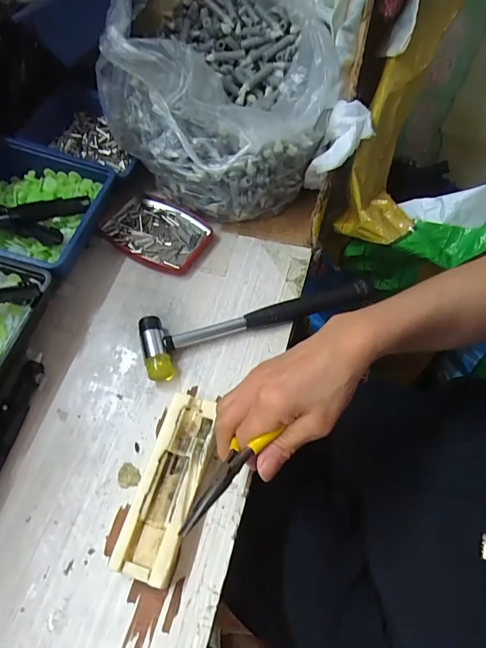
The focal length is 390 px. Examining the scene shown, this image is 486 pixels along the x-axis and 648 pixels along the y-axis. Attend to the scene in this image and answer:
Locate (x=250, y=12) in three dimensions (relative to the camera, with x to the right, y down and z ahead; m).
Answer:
(0.009, -0.378, 0.474)

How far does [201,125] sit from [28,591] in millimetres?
428

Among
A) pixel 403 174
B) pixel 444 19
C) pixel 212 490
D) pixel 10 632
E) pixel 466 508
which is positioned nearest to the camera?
pixel 212 490

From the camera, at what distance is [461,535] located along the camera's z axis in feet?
1.067

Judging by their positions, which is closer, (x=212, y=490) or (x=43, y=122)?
(x=212, y=490)

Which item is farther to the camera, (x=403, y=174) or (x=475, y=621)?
(x=403, y=174)

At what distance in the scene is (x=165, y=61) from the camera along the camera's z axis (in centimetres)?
38.4

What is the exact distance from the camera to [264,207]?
445 mm

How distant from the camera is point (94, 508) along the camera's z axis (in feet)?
1.054

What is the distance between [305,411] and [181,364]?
0.161 m

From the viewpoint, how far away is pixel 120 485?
328 mm

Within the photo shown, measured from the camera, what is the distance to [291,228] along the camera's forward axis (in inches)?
17.71

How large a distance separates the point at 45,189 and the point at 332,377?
0.396 m

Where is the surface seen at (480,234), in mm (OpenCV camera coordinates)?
(228, -86, 375)

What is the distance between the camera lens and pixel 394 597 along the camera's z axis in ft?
1.111

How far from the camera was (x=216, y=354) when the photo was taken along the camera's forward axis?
1.253 ft

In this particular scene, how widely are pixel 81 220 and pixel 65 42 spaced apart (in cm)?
23.6

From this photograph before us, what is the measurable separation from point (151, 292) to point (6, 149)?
247 mm

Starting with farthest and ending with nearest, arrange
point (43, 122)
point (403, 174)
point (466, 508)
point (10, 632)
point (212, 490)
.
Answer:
point (403, 174) > point (43, 122) > point (466, 508) > point (10, 632) > point (212, 490)

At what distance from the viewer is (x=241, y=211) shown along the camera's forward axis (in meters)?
0.440

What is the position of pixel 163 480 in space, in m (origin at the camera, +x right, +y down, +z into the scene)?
(-0.065, 0.127, 0.318)

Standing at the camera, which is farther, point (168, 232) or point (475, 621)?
point (168, 232)

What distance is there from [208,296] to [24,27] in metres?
0.364
